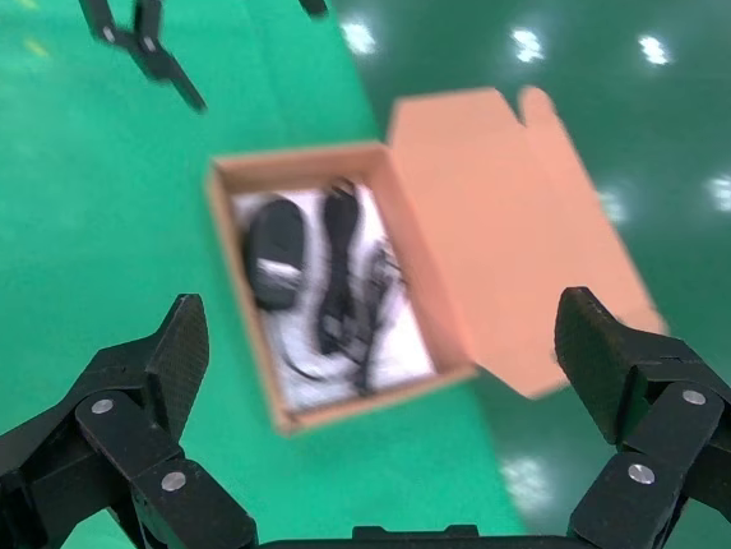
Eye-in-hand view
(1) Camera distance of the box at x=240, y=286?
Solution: ~485 mm
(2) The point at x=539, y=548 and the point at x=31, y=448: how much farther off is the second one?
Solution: ~21 mm
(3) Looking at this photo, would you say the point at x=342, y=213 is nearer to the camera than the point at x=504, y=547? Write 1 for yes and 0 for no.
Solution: 0
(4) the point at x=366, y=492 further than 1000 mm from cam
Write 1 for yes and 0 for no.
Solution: 0
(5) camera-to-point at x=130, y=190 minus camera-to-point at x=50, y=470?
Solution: ~400 mm
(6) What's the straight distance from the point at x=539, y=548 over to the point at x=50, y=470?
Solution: ~77 mm
